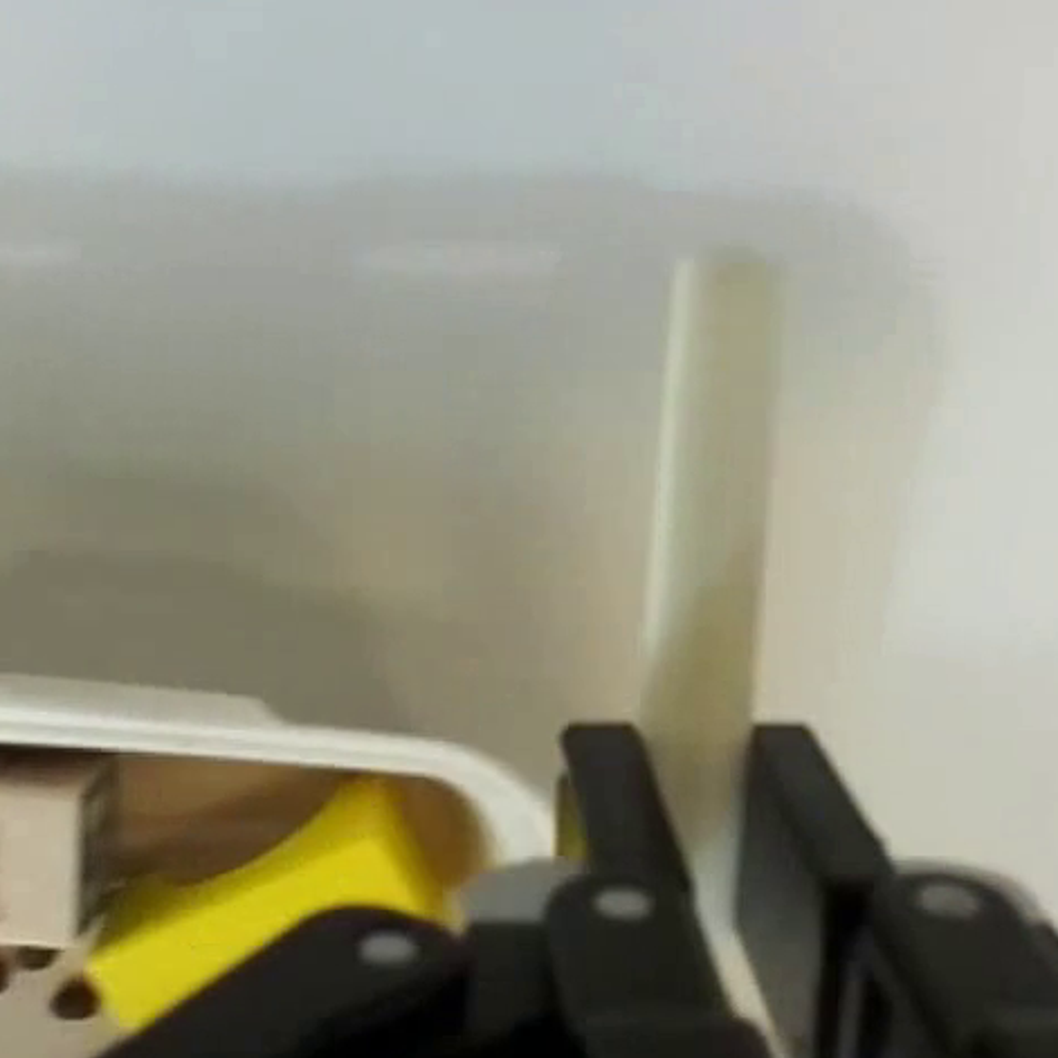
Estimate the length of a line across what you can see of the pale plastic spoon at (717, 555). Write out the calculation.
Actual size ≈ 1.1 cm
Endpoints: (650, 550), (764, 559)
Size in pixels = √((764 − 650)² + (559 − 550)²) = 114 px
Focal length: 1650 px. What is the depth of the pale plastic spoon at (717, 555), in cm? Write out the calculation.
Depth = focal length × actual size / size in pixels = 1650 × 1.1 / 114 = 15.9 cm
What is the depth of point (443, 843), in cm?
31.6
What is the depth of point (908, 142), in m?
0.278
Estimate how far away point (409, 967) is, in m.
0.118
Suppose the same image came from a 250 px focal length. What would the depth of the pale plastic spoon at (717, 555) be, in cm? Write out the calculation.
Depth = focal length × actual size / size in pixels = 250 × 1.1 / 114 = 2.4 cm
